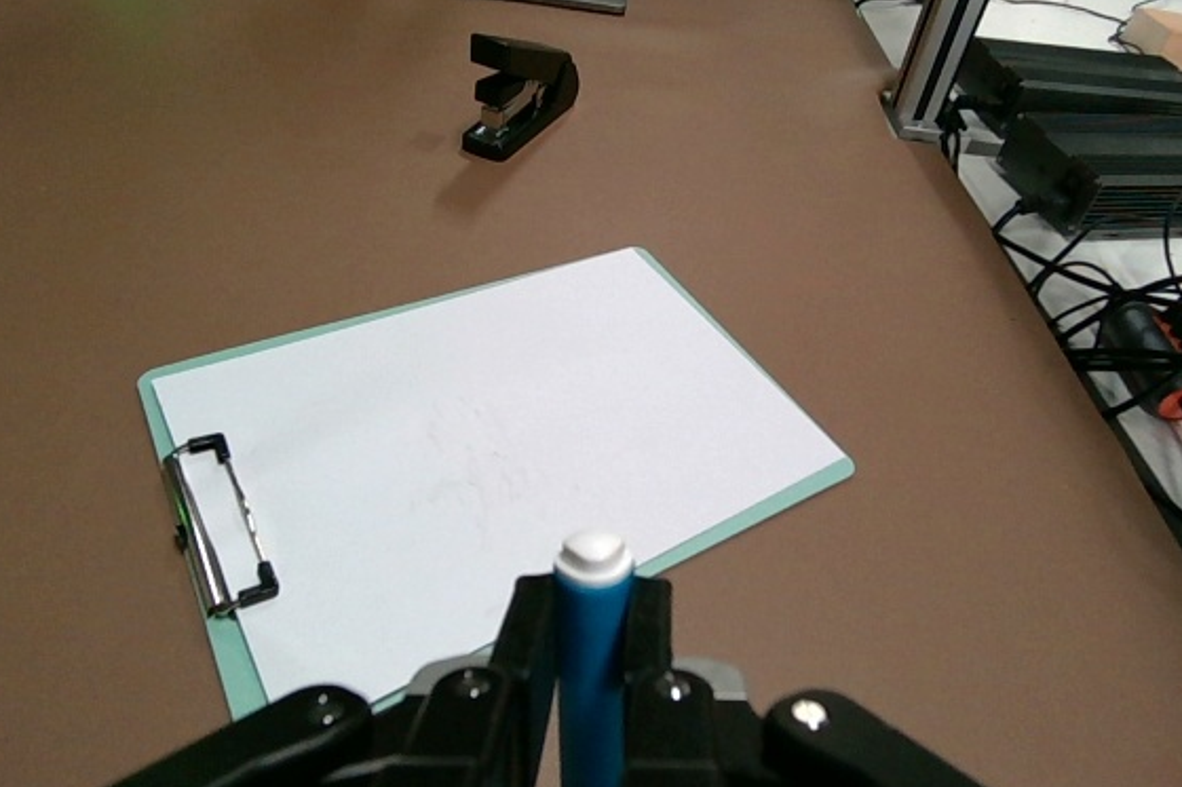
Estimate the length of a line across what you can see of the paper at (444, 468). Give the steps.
Actual size ≈ 27.7 cm
Edge pixels: (263, 537), (745, 356)
Apparent size = √((745 − 263)² + (537 − 356)²) = 515 px
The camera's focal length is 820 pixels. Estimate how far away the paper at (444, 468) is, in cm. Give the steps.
Distance = focal length × actual size / apparent size = 820 × 27.7 / 515 = 44.1 cm
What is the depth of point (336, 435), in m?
0.402
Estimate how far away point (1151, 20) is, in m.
1.104
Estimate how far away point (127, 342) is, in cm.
43.0
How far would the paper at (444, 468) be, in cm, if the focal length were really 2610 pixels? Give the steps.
Distance = focal length × actual size / apparent size = 2610 × 27.7 / 515 = 140.4 cm
